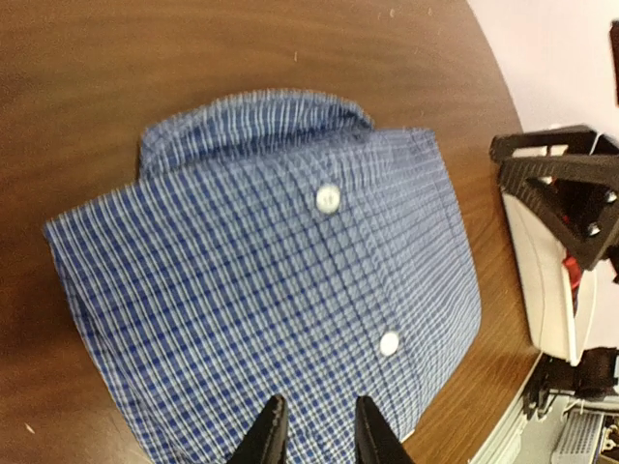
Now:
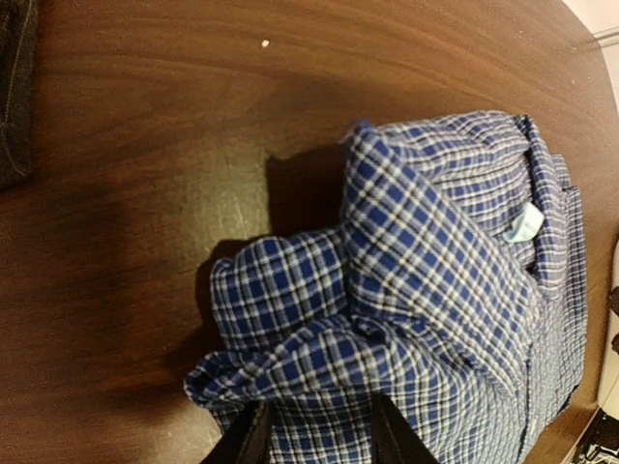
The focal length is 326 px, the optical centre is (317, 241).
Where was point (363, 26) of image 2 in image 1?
[72, 24]
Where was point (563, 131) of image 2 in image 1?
[363, 55]
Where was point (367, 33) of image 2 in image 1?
[74, 28]
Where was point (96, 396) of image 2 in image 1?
out of view
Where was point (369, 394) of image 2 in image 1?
moved
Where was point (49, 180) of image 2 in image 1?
out of view
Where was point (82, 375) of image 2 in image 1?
out of view
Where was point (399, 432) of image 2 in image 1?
on the gripper
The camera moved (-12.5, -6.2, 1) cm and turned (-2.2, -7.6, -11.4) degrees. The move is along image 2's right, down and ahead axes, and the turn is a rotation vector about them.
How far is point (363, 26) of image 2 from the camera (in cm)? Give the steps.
Same point in image 1: (72, 24)
Lens distortion: too large to triangulate
Depth ≈ 13.1 cm
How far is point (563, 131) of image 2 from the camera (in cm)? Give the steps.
Same point in image 1: (363, 55)
Lens distortion: too large to triangulate
Depth ≈ 23.8 cm
